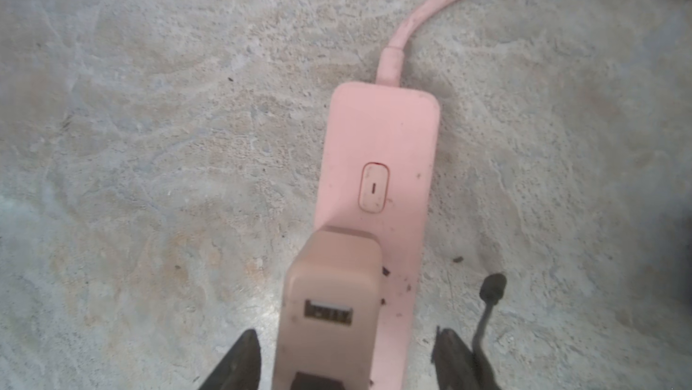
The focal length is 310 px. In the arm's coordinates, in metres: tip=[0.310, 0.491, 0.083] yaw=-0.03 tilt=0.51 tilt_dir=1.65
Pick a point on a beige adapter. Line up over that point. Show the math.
Beige adapter: pixel (334, 276)
Spot straight below the gripper: (348, 343)
Gap right in the picture ~ -0.003 m
Gap up in the picture ~ 0.023 m
Picture right, in the arm's axes = (cos(yaw), sin(yaw)) = (cos(-0.03), sin(-0.03)) = (1.000, -0.030)
Picture up, in the arm's axes = (-sin(yaw), cos(yaw)) = (0.030, 1.000)
Move = gap right * picture right + gap up * picture up = -0.003 * (1.000, -0.030) + 0.023 * (0.030, 1.000) = (-0.002, 0.023) m
Goal = tip + move = (0.310, 0.491) + (-0.002, 0.023) = (0.308, 0.514) m
Distance to move = sqrt((-0.002)**2 + 0.023**2) = 0.023 m
Lined up before moving (within 0.02 m)? 0.023 >= 0.02, so no
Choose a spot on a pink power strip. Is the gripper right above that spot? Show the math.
Pink power strip: pixel (383, 120)
Spot straight below the gripper: (348, 343)
Gap right in the picture ~ 0.012 m
Gap up in the picture ~ 0.067 m
Picture right, in the arm's axes = (cos(yaw), sin(yaw)) = (cos(-0.03), sin(-0.03)) = (1.000, -0.030)
Picture up, in the arm's axes = (-sin(yaw), cos(yaw)) = (0.030, 1.000)
Move = gap right * picture right + gap up * picture up = 0.012 * (1.000, -0.030) + 0.067 * (0.030, 1.000) = (0.014, 0.067) m
Goal = tip + move = (0.310, 0.491) + (0.014, 0.067) = (0.324, 0.558) m
Distance to move = sqrt(0.014**2 + 0.067**2) = 0.068 m
Lined up (within 0.02 m)? 0.068 >= 0.02, so no
